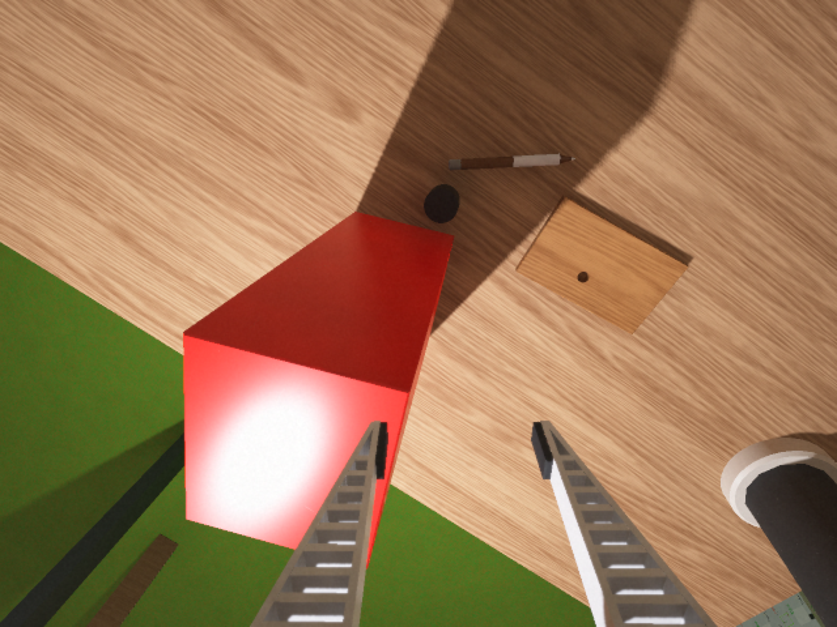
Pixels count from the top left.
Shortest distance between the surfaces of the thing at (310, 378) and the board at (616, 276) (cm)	5 centimeters
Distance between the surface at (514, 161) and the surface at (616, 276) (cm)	12 centimeters
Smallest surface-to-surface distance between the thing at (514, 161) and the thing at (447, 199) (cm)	1 centimeter
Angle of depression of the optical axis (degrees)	65°
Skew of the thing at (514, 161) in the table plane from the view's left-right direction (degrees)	4°
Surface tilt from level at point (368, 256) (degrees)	90°
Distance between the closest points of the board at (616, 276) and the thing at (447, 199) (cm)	6 centimeters
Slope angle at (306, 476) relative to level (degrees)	0°
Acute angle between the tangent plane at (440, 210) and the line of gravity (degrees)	90°
